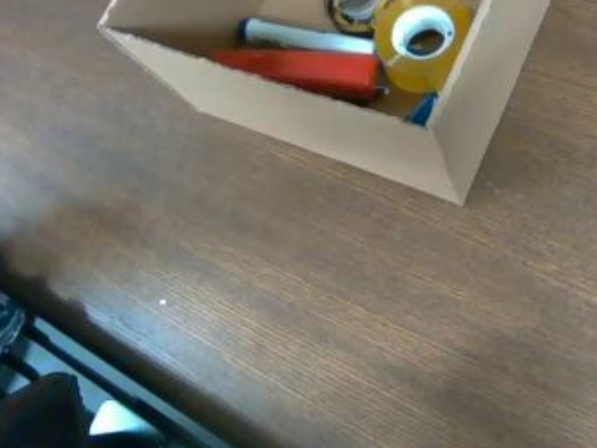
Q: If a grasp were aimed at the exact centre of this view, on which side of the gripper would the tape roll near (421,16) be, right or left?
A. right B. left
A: A
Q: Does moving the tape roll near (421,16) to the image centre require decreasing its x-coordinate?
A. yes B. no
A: A
